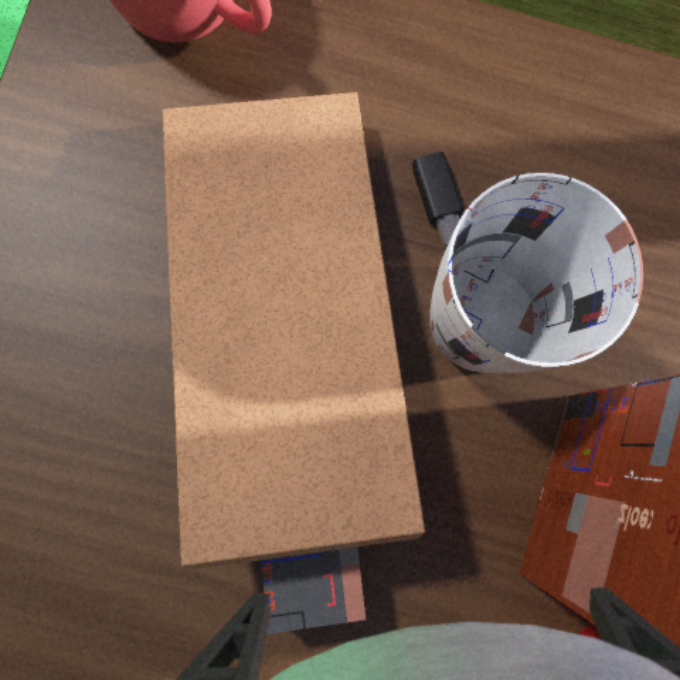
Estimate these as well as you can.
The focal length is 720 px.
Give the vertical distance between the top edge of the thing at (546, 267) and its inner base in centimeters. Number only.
11
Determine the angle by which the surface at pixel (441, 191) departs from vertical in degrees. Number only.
90
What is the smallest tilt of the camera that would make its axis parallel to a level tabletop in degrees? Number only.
82
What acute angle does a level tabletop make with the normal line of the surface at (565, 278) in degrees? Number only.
5
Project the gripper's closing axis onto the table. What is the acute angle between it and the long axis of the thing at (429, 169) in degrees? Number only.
74
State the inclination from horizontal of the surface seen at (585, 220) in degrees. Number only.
87
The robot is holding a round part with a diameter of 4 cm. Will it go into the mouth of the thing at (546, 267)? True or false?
true
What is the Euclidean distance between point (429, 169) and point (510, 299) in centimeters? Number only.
8
